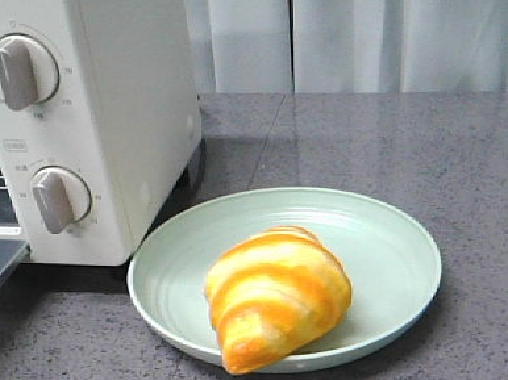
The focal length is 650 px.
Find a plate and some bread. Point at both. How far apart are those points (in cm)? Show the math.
Plate: at (388, 254), depth ≈ 44.0 cm
Bread: at (278, 291), depth ≈ 32.8 cm
Difference across the image ≈ 7.7 cm
Depth difference = 44.0 - 32.8 = 11.2 cm
Distance = sqrt(difference across the image^2 + depth difference^2) = sqrt(7.7^2 + 11.2^2) = 13.6 cm
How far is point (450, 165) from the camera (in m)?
0.57
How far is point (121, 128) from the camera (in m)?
0.39
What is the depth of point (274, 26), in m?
0.71
